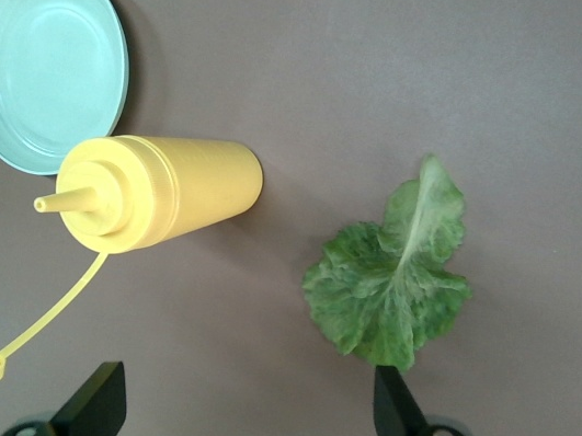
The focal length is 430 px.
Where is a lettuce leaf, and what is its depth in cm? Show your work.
Pixel: (380, 294)
Edge pixels: (329, 339), (462, 223)
Span in pixels = √((462 - 329)² + (339 - 223)²) = 176 px
Real span ≈ 14.2 cm
Distance from the camera = focal length · real span / span in pixels = 430 · 14.2 / 176 = 34.7 cm
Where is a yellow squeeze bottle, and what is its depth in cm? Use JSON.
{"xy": [129, 191], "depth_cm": 21.0}
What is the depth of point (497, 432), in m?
0.332
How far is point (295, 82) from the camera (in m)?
0.343
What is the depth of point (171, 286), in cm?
40.9
